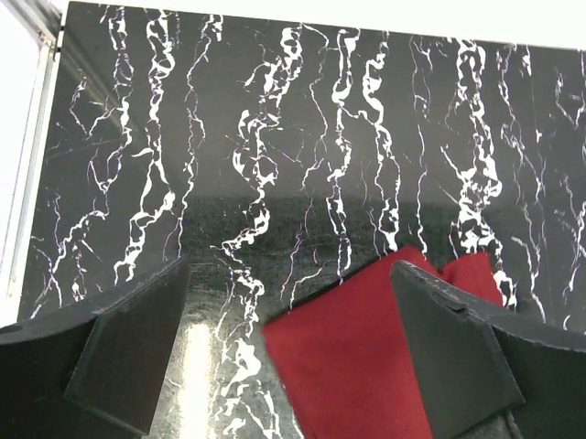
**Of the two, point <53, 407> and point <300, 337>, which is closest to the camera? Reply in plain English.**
It looks like point <53, 407> is nearer.

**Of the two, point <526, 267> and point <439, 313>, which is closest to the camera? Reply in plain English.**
It looks like point <439, 313> is nearer.

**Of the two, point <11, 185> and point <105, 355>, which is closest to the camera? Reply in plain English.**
It looks like point <105, 355> is nearer.

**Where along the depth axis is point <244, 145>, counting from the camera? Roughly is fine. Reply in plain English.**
I'd say 416 millimetres.

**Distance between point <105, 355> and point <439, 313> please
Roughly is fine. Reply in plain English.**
About 91 millimetres.

